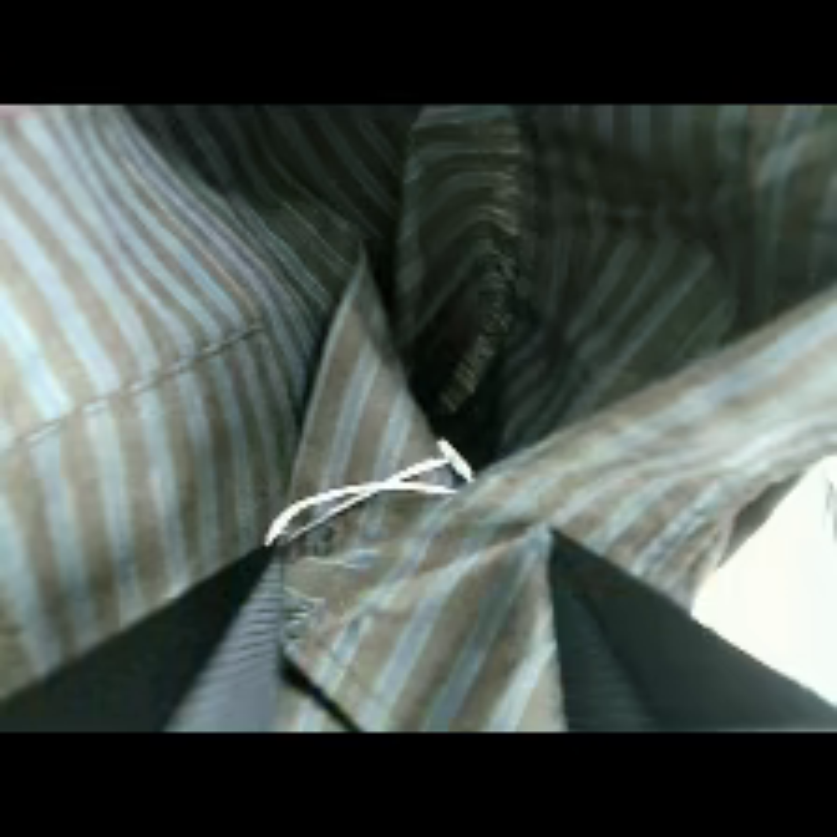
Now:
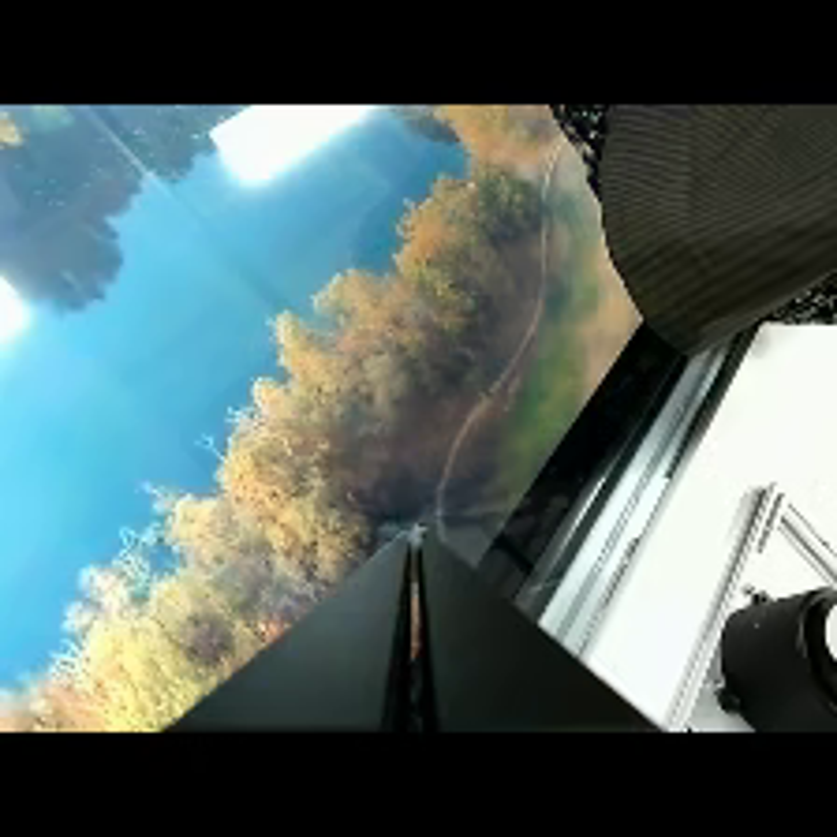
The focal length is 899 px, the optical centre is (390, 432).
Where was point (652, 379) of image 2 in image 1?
out of view
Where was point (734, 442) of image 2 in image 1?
out of view
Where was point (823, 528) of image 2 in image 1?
out of view
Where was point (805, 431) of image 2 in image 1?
out of view
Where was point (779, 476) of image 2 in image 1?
out of view
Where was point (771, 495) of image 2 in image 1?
out of view
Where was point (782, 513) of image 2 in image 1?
out of view
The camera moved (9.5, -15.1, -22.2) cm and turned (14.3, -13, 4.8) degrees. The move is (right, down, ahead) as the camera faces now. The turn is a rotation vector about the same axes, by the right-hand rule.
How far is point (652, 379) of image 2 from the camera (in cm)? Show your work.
Same point in image 1: out of view, so can't triangulate
Estimated depth ≈ 75.6 cm
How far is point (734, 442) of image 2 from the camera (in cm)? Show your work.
Same point in image 1: out of view, so can't triangulate
Estimated depth ≈ 78.5 cm
